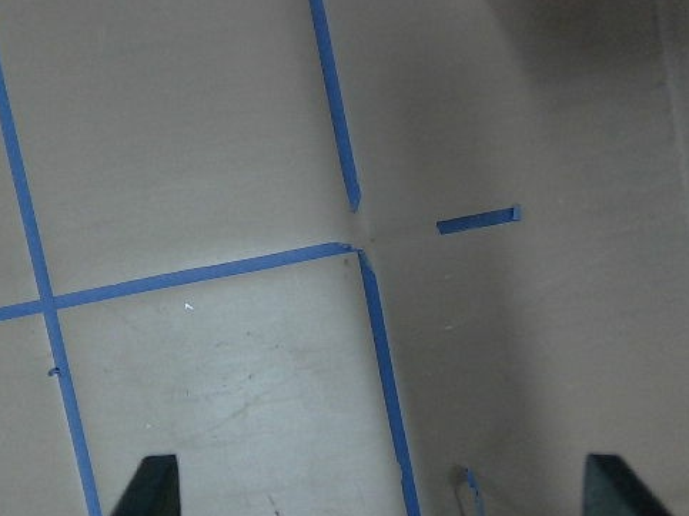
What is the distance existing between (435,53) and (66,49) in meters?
0.269

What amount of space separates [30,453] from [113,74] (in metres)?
0.294

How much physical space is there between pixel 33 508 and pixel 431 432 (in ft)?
1.021

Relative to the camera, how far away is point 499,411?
0.504m

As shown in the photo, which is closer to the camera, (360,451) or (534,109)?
(534,109)

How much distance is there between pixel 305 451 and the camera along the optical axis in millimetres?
508

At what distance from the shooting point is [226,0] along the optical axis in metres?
0.468

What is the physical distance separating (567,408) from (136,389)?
0.324 meters

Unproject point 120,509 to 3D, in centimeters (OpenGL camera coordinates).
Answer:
(-4.1, -4.6, -12.3)

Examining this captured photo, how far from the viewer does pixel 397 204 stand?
0.486m

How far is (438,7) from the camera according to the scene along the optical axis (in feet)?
1.538

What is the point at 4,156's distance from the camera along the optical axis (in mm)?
482

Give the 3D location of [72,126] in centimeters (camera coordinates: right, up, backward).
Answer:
(-20.0, 9.7, -47.9)

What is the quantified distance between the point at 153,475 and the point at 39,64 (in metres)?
0.427

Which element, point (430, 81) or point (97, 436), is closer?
point (430, 81)

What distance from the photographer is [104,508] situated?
51.4cm

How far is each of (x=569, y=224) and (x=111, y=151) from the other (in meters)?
0.341

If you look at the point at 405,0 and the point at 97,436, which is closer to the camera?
the point at 405,0

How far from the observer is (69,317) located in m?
0.496

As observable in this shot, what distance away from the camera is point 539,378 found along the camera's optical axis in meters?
0.501

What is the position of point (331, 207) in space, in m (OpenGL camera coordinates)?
(-0.010, 0.037, -0.486)
